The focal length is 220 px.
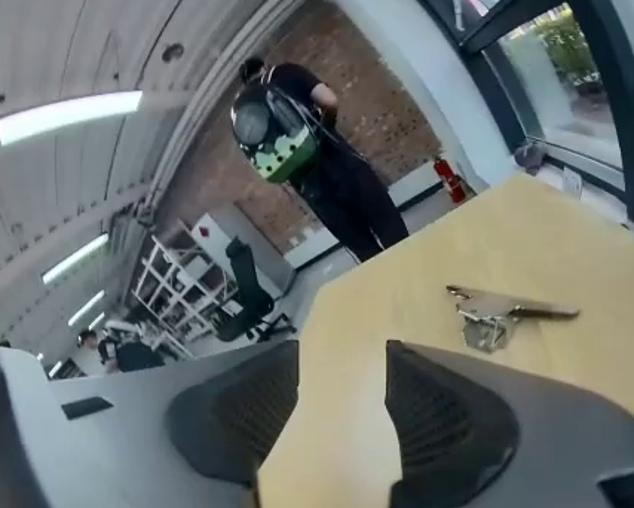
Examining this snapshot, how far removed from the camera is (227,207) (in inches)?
124.74

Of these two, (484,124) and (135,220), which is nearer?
(484,124)

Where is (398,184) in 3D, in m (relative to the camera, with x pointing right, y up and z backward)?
(0.976, 0.824, -2.484)

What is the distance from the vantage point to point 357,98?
2.083m

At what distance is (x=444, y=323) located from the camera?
29.4cm

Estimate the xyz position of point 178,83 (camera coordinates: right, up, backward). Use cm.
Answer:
(-175.7, 200.5, -209.1)

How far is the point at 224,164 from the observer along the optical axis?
116.05 inches

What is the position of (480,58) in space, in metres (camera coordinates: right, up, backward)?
(0.894, 1.080, -0.774)

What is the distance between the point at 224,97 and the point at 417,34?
2506 millimetres

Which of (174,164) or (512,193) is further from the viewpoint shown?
(174,164)

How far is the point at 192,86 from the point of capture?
2289mm

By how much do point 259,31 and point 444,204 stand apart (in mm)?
2672

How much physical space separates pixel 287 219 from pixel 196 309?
2.609 m

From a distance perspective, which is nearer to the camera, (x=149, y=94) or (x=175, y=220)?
(x=149, y=94)

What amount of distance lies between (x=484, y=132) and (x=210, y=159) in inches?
130.23

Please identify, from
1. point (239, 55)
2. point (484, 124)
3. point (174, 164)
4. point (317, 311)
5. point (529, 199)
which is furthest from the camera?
point (174, 164)

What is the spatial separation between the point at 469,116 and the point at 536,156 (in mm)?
483

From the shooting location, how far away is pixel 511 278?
0.822ft

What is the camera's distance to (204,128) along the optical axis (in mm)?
2726

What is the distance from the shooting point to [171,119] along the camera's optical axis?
2.563 metres

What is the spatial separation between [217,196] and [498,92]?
354.7 centimetres

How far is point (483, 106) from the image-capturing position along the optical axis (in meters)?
0.939

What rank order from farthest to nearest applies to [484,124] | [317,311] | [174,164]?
1. [174,164]
2. [484,124]
3. [317,311]
